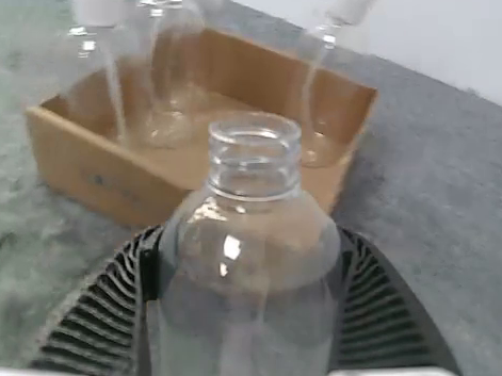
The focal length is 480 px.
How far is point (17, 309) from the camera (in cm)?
22.3
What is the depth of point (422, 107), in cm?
41.2
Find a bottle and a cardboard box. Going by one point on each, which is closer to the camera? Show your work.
Bottle: pixel (248, 249), depth ≈ 10.3 cm
Cardboard box: pixel (135, 185), depth ≈ 23.7 cm
Comparison: 10.3 < 23.7
Answer: bottle
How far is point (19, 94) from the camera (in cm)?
34.0
